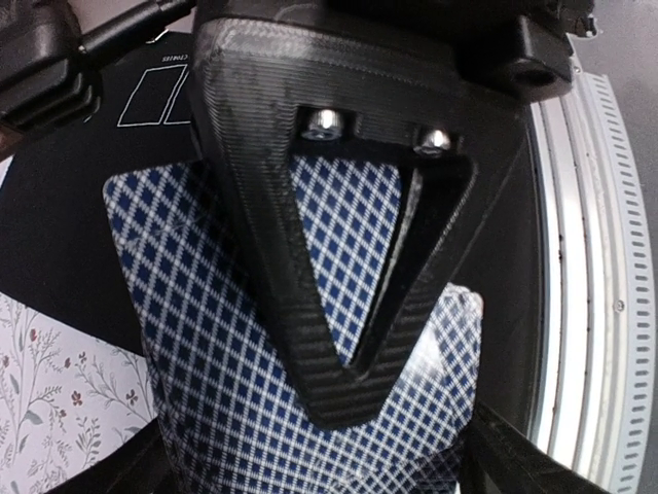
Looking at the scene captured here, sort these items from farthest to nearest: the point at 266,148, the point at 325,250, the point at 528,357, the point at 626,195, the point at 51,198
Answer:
the point at 51,198 → the point at 626,195 → the point at 528,357 → the point at 325,250 → the point at 266,148

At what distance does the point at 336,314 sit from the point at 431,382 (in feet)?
0.102

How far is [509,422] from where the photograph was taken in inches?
7.99

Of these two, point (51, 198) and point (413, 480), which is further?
point (51, 198)

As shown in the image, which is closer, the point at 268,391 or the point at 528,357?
the point at 268,391

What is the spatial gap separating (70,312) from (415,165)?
1.248 feet

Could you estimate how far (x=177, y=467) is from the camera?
60 mm

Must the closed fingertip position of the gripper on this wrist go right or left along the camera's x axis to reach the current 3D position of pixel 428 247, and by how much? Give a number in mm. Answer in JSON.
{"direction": "right", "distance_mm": 20}

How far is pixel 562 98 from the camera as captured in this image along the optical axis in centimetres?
30.4

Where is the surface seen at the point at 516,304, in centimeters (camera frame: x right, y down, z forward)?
(14.3, 4.6, 23.5)

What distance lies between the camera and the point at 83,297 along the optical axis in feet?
0.990

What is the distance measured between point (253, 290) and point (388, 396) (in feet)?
0.127

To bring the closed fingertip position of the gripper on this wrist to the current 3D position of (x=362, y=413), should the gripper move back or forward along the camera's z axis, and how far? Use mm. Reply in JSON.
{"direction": "back", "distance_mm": 21}

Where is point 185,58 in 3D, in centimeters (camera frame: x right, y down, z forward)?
(-18.3, -24.0, 38.8)

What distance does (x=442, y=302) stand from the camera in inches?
3.11

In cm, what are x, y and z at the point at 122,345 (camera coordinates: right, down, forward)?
(-19.0, 9.5, 28.0)

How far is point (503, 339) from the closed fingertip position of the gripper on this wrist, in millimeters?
189

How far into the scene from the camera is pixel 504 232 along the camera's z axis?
0.258m

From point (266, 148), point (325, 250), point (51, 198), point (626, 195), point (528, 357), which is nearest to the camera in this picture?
point (266, 148)

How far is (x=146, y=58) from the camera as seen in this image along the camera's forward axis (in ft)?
1.325

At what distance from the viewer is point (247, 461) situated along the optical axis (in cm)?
6.2

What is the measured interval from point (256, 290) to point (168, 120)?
1.211 ft

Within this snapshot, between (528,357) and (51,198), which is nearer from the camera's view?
(528,357)

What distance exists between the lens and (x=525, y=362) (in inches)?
8.55

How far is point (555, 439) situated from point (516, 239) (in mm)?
172

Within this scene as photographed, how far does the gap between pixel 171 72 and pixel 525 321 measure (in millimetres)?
470

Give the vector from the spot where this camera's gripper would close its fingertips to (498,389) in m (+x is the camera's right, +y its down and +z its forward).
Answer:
(0.123, 0.053, 0.123)
